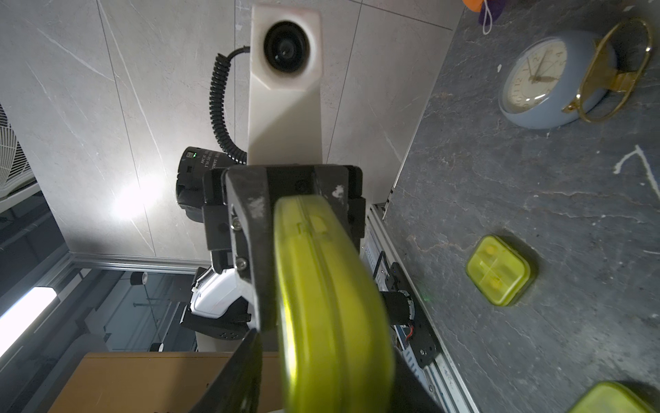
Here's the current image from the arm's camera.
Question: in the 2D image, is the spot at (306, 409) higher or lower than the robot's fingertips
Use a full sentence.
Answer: The spot at (306, 409) is lower in the 2D image.

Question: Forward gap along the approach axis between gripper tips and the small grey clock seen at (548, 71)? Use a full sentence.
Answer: The forward offset of the small grey clock seen at (548, 71) from the gripper's fingertips along the gripper's axis is 200 mm.

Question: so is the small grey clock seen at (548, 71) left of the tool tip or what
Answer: No

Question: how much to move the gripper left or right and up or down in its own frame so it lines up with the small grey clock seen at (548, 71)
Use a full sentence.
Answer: To line the gripper up with the small grey clock seen at (548, 71) in its own frame, it should move 226 mm right and 98 mm up.

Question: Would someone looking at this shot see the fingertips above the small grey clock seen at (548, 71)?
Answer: No.

